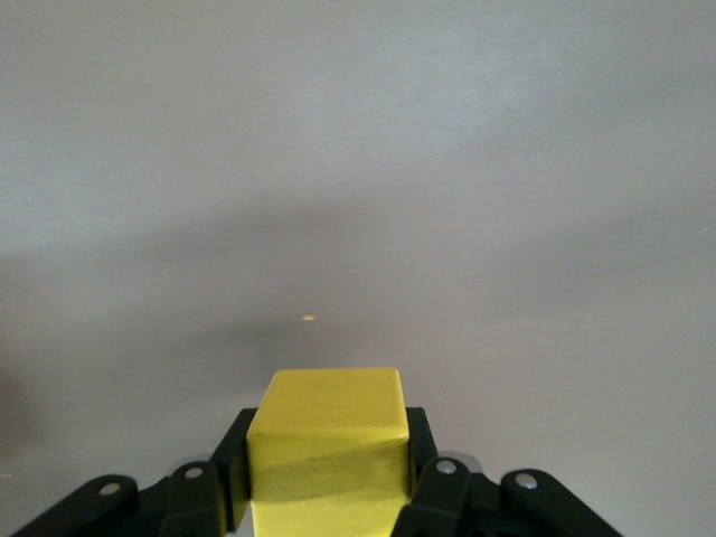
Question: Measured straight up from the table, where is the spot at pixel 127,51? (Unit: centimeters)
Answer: 0.0

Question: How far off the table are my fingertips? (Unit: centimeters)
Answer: 17.9

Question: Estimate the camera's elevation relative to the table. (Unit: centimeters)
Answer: 32.0

